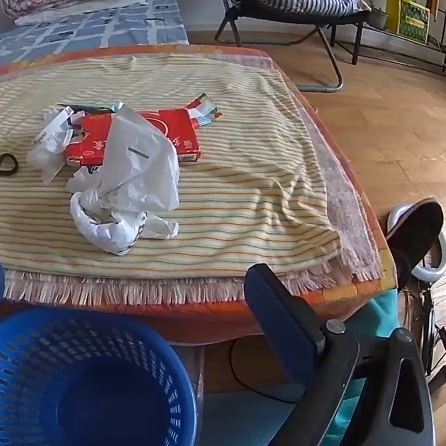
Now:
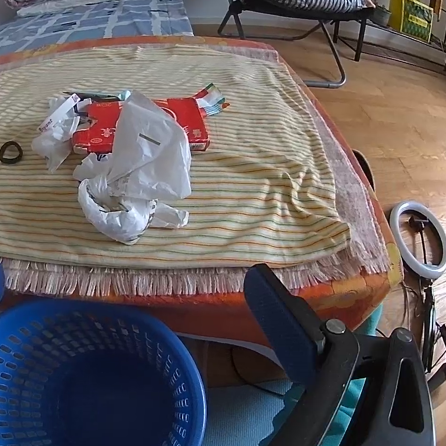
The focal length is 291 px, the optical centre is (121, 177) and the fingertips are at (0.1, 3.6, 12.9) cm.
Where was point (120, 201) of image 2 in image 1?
[110, 214]
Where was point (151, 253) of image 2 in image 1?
[141, 263]
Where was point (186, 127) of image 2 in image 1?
[177, 139]
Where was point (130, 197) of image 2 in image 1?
[120, 209]
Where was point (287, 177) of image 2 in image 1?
[278, 186]
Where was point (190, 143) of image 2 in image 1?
[180, 155]
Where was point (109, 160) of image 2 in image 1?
[100, 173]
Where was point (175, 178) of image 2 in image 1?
[163, 191]
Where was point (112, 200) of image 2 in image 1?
[103, 212]
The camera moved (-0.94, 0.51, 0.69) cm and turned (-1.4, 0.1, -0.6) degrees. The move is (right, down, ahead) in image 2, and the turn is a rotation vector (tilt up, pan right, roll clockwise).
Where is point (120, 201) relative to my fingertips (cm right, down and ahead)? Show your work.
Same point in image 1: (110, 214)
Lens distortion: small
With the camera's turn undone = (110, 214) rotated by (1.4, -0.1, 0.6) degrees = (109, 207)
Disparity in x = 109 − 120 = -11 px
Pixels from centre = 109 − 121 = -12 px
Depth = (focal length × move right − pixels from centre × move ahead) ÷ disparity = (291 × (-0.94) − (-12) × 0.69) ÷ (-11) = (-273.54 − (-8.28)) ÷ (-11) = -265.26 ÷ (-11) = 24.1 cm
Right of the camera = (x − centre x) × depth ÷ focal length = (120 − 121) × 24.1 ÷ 291 = -0.1 cm
Down from the camera = (y − centre y) × depth ÷ focal length = (201 − 177) × 24.1 ÷ 291 = 2.0 cm
From the fingertips = (right, down, depth) − fingertips = (-0.1, 2.0, 24.1) − (0.1, 3.6, 12.9) = (-0.2, -1.6, 11.2) cm
Between the fingers? no
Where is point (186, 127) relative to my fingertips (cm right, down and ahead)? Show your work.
Same point in image 1: (177, 139)
Lens distortion: small
With the camera's turn undone = (177, 139) rotated by (1.4, -0.1, 0.6) degrees = (177, 132)
Disparity in x = 177 − 186 = -9 px, too small to triangulate
Estimated depth ≈ 32.8 cm
Right of the camera ≈ 7.5 cm
Down from the camera ≈ -5.8 cm
From the fingertips = (right, down, depth) − fingertips = (7.5, -5.8, 32.8) − (0.1, 3.6, 12.9) = (7.4, -9.4, 19.9) cm
Between the fingers? no
